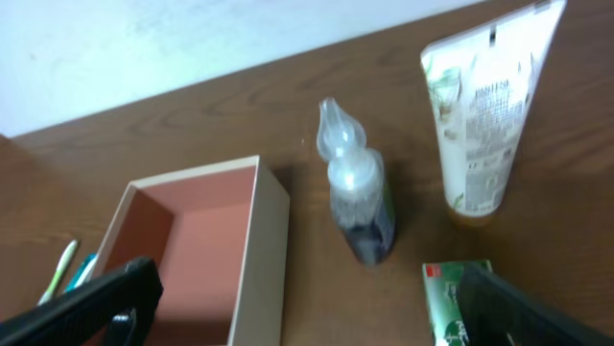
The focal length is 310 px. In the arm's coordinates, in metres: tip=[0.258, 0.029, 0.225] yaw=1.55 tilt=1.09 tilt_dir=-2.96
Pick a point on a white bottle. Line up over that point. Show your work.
White bottle: pixel (361, 201)
Spot straight below the gripper: below the image
Error right in the image ~ -0.001 m
Error up in the image ~ 0.099 m
Image right, in the arm's axes = (cos(yaw), sin(yaw)) = (cos(1.55), sin(1.55)) = (0.021, 1.000)
Image up, in the arm's axes = (-sin(yaw), cos(yaw)) = (-1.000, 0.021)
Move = error right * image right + error up * image up = -0.001 * (0.021, 1.000) + 0.099 * (-1.000, 0.021) = (-0.099, 0.001) m
New position = tip + move = (0.258, 0.029) + (-0.099, 0.001) = (0.159, 0.030) m
Length of the move = sqrt((-0.099)**2 + 0.001**2) = 0.099 m
Lined up before the move (within 0.02 m)? 0.099 >= 0.02, so no
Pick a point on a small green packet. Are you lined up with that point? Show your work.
Small green packet: pixel (442, 274)
Spot straight below the gripper: below the image
Error right in the image ~ 0.049 m
Error up in the image ~ 0.060 m
Image right, in the arm's axes = (cos(yaw), sin(yaw)) = (cos(1.55), sin(1.55)) = (0.021, 1.000)
Image up, in the arm's axes = (-sin(yaw), cos(yaw)) = (-1.000, 0.021)
Move = error right * image right + error up * image up = 0.049 * (0.021, 1.000) + 0.060 * (-1.000, 0.021) = (-0.059, 0.050) m
New position = tip + move = (0.258, 0.029) + (-0.059, 0.050) = (0.199, 0.079) m
Length of the move = sqrt((-0.059)**2 + 0.050**2) = 0.077 m
Lined up (within 0.02 m)? 0.077 >= 0.02, so no
